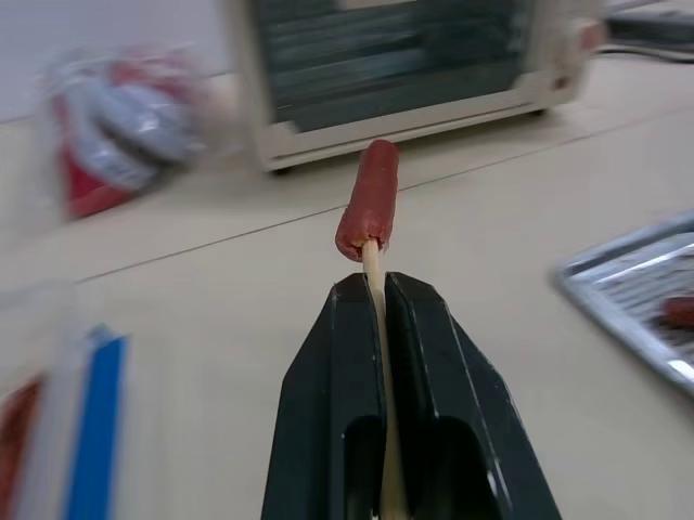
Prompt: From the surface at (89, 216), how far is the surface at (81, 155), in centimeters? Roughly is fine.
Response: 6 cm

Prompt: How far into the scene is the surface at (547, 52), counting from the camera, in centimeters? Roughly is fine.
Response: 39 cm

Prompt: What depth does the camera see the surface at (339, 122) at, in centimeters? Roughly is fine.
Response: 39 cm

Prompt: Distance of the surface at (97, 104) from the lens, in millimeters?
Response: 404 mm

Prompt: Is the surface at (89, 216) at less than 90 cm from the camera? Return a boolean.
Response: True

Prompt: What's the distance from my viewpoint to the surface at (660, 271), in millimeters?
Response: 274 mm

